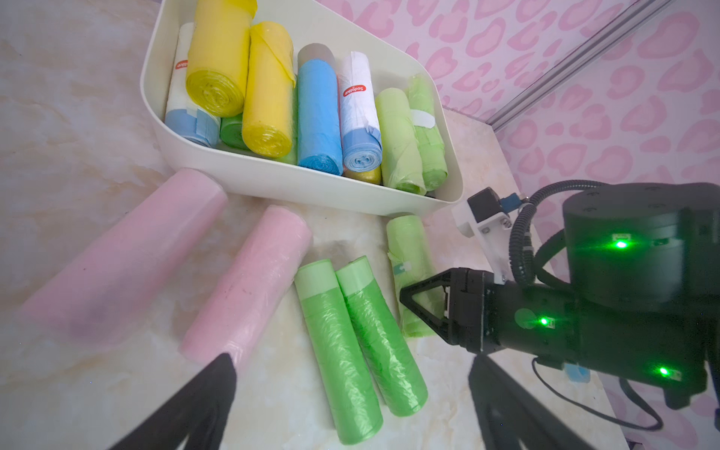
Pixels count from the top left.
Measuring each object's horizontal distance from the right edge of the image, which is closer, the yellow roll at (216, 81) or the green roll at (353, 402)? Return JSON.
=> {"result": "the green roll"}
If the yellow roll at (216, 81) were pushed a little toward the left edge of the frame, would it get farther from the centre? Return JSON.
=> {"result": "yes"}
